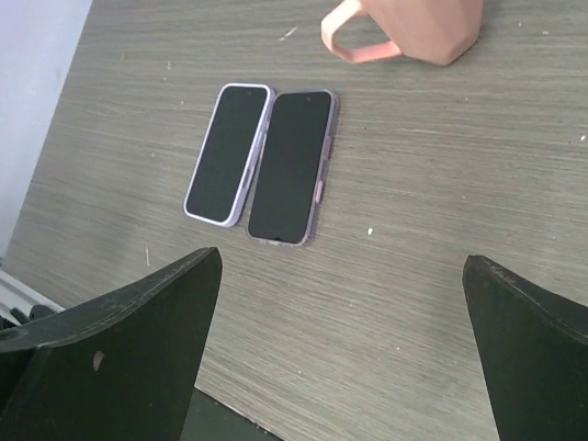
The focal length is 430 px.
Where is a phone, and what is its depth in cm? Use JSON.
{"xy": [229, 151], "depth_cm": 44.0}
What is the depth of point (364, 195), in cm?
37.1
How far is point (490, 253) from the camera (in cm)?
31.2
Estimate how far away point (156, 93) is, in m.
0.542
